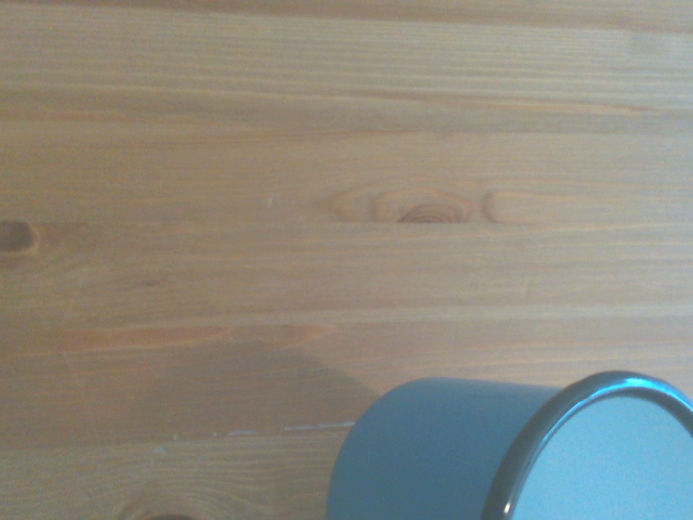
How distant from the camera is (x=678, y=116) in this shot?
1.152 ft

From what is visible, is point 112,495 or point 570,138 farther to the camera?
point 570,138

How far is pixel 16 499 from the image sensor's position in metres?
0.25

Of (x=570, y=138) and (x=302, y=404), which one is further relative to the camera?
(x=570, y=138)

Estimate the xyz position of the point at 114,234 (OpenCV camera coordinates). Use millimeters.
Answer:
(-98, -11, 279)

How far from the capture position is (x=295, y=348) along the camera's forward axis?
28.1 centimetres

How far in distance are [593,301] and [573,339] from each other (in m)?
0.02

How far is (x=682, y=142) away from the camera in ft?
1.14

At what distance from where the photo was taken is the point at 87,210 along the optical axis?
28.0 centimetres

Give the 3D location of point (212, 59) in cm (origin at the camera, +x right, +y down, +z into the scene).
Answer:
(-6.3, -9.4, 30.9)

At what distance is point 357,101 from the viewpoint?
317mm

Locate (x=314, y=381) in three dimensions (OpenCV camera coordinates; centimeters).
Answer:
(-1.4, 5.2, 27.9)

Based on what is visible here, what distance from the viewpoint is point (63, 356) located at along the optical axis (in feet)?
0.86

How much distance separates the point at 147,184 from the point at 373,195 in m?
0.10

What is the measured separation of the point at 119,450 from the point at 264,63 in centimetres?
18.3

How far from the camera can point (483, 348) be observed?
0.30 metres

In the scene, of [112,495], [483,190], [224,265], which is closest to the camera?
[112,495]

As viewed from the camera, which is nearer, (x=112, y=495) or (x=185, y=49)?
(x=112, y=495)

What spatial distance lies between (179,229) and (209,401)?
0.246 ft

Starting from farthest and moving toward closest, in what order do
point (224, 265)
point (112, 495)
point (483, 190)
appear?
point (483, 190), point (224, 265), point (112, 495)

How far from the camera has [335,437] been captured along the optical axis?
275 millimetres

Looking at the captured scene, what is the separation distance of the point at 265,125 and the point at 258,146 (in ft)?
0.04

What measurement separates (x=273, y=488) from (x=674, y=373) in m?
0.19
